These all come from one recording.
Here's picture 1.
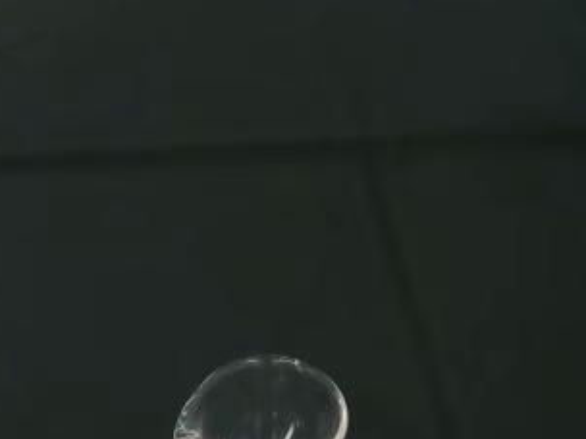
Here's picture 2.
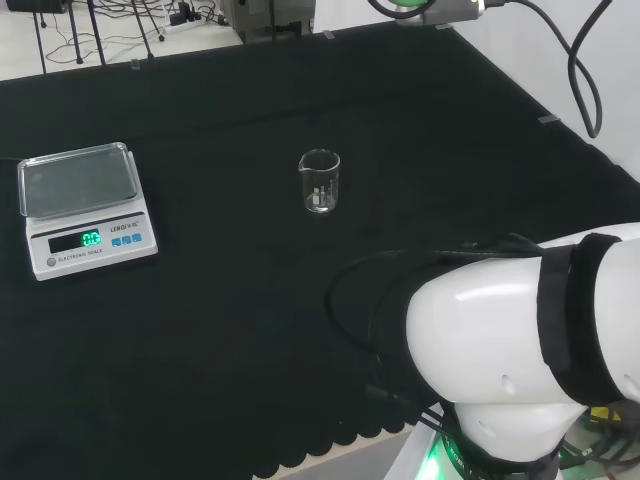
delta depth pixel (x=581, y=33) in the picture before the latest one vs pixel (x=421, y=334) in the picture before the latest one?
about 9.5 inches
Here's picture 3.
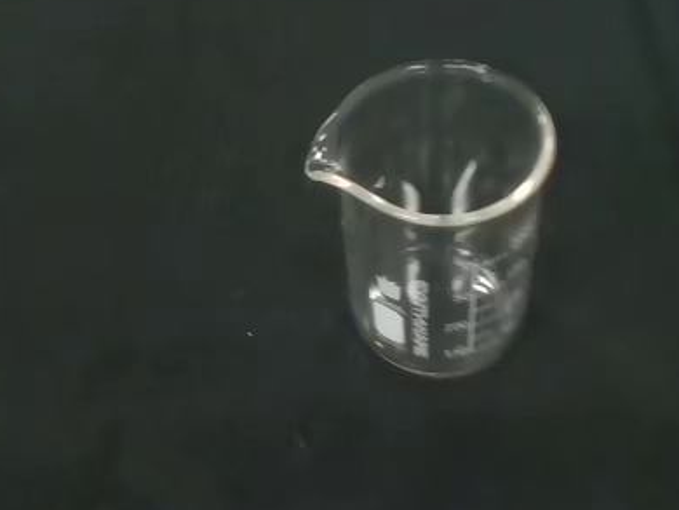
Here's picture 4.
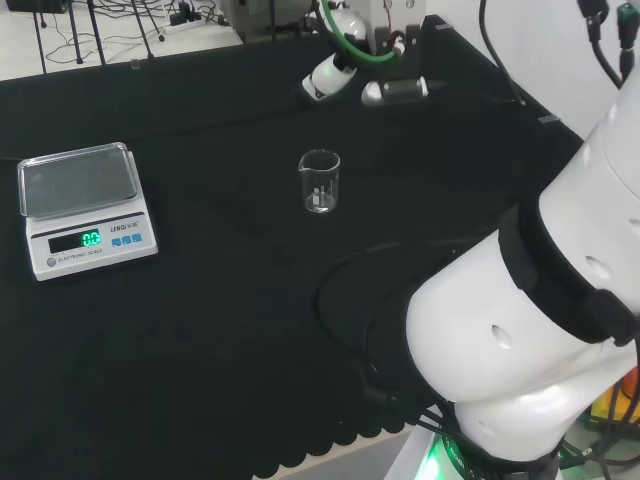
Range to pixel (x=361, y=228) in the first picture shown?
about 29.3 inches
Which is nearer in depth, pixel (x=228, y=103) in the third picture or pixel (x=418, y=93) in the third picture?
pixel (x=418, y=93) in the third picture
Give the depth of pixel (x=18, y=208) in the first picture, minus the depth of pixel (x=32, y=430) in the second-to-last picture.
14.4 inches
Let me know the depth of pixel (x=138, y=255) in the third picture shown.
about 16.6 inches
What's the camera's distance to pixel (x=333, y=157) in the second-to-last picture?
about 13.3 inches
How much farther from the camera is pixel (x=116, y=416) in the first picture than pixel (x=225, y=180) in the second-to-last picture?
7.2 inches
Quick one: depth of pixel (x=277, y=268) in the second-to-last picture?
about 16.3 inches
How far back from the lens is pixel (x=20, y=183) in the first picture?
about 30.1 inches
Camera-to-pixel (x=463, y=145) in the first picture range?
about 32.0 inches
